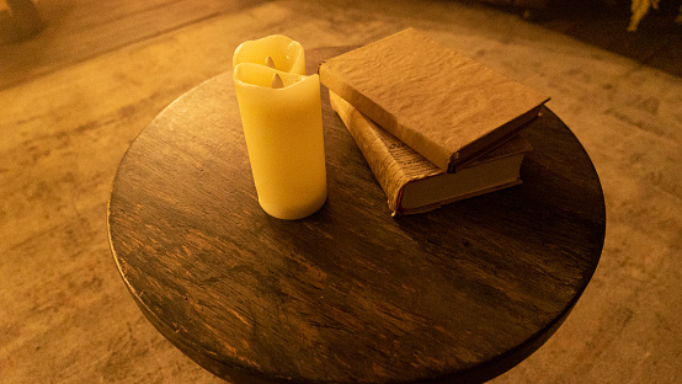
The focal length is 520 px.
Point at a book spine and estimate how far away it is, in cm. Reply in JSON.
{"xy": [387, 120], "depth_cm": 52.3}
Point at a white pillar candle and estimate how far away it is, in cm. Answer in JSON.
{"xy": [283, 138], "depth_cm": 45.6}
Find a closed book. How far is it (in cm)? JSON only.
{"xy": [431, 97], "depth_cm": 53.5}
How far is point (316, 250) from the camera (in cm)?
49.4
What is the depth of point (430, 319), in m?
0.439
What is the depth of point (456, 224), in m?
0.513
